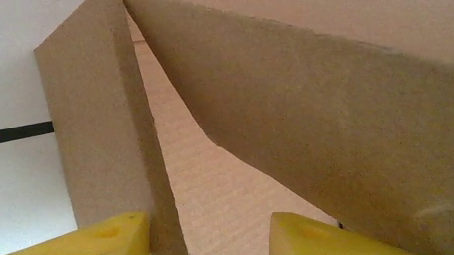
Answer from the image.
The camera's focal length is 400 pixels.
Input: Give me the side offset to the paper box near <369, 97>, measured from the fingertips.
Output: The lateral offset of the paper box near <369, 97> from the gripper fingertips is 1.0 in right.
